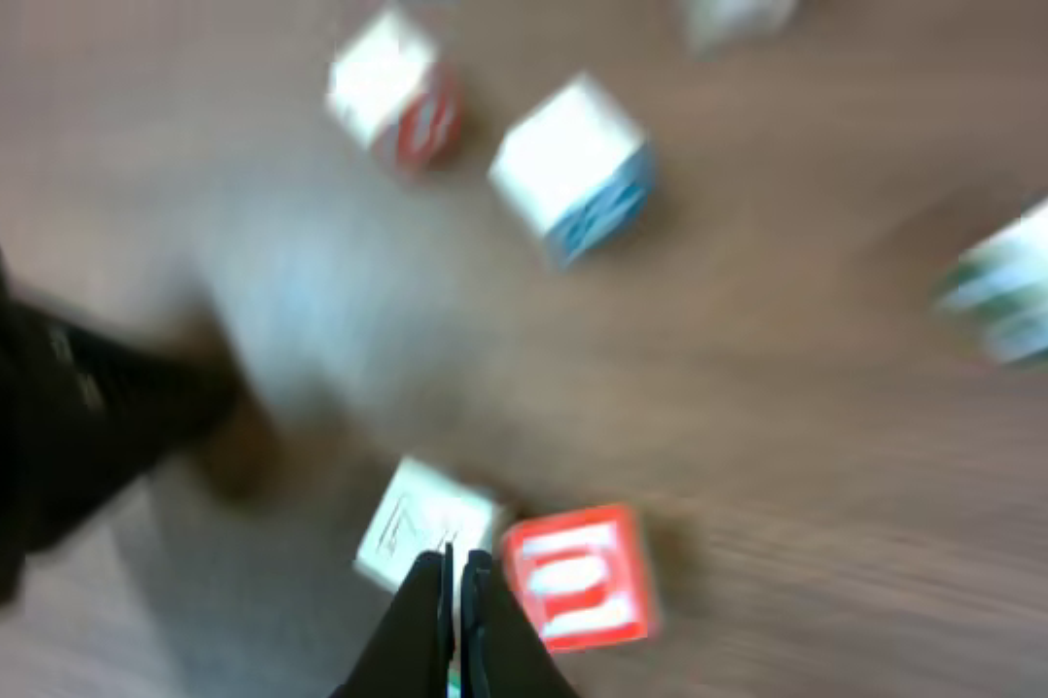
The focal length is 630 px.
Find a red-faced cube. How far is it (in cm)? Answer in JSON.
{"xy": [574, 560], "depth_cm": 14.7}
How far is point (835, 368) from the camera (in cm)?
16.7
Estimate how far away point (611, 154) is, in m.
0.171
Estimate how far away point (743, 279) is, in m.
0.180
